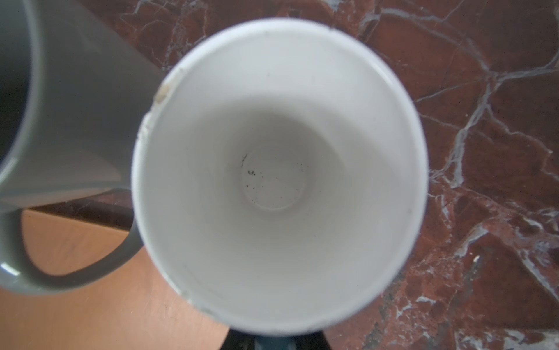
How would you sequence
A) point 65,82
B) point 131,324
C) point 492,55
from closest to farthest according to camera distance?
point 65,82, point 492,55, point 131,324

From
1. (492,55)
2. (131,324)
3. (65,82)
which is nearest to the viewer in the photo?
(65,82)

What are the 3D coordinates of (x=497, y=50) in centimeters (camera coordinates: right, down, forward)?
(16.8, -8.8, 14.7)

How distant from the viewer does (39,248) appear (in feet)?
0.566

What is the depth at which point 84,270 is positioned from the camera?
3.58 inches

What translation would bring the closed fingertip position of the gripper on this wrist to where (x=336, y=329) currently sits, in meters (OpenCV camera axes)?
(0.054, 0.069, 0.069)

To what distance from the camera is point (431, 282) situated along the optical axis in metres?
0.157

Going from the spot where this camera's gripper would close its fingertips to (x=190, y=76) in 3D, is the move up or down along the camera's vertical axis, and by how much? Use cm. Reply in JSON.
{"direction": "up", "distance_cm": 7.6}

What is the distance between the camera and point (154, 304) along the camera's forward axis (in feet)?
0.550

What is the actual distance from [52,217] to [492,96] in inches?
14.47

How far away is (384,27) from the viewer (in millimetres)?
152

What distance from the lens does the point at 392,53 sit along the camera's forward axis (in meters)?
0.152

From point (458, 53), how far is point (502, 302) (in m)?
0.184

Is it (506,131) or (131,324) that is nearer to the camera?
(506,131)

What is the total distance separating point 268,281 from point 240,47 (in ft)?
0.235

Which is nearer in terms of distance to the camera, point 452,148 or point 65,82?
point 65,82

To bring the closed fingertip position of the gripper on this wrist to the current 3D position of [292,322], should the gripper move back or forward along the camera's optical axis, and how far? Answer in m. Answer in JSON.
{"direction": "back", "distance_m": 0.039}

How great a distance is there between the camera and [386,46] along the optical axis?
0.152 metres

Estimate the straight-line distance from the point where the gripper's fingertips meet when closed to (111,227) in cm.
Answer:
15.4

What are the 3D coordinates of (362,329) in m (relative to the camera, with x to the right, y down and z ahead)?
(0.075, 0.118, 0.162)

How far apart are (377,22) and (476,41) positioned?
75 mm

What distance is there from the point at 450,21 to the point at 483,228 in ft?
0.494

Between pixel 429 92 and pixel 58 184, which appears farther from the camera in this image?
pixel 429 92

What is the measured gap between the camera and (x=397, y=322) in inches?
6.29

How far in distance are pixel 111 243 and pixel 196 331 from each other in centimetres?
10.1

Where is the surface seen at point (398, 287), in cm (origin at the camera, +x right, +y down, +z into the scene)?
(10.2, 8.4, 15.9)

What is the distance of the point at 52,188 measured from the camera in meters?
0.064
